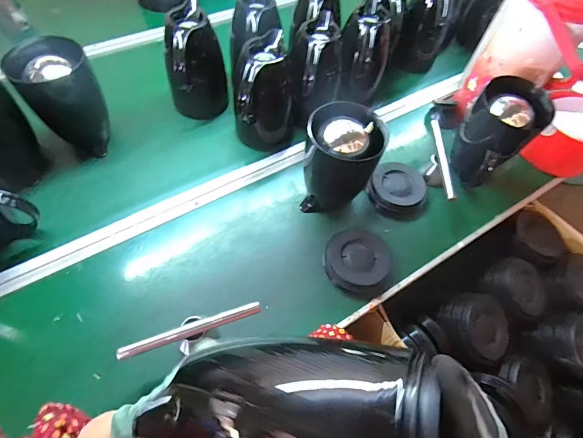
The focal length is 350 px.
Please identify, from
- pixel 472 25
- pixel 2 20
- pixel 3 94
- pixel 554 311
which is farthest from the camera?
pixel 472 25

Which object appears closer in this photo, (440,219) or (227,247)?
(227,247)

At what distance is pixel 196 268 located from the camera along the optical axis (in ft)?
2.006

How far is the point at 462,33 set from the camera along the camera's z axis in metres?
1.066

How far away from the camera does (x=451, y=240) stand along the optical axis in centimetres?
67.8

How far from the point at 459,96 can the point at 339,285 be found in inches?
22.79

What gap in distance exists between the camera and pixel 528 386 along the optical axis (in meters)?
0.654

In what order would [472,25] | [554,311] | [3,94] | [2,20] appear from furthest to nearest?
[472,25], [2,20], [554,311], [3,94]

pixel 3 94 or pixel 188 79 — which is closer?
pixel 3 94

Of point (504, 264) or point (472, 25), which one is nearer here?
point (504, 264)

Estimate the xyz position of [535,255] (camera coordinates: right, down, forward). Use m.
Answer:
(0.509, 0.076, 0.724)

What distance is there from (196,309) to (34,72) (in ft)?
1.613

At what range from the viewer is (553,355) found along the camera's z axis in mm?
656

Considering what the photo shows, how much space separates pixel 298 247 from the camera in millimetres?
653

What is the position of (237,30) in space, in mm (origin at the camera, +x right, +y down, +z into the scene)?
(-119, -414, 761)

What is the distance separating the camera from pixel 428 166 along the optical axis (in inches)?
29.23

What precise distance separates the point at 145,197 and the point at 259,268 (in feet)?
0.908

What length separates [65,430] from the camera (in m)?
0.278

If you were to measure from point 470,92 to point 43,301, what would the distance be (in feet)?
3.160

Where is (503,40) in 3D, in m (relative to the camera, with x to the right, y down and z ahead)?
(0.441, -0.372, 0.722)

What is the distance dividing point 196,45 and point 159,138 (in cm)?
21.2

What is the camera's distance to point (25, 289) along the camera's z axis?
570 millimetres

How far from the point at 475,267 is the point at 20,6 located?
4.295ft
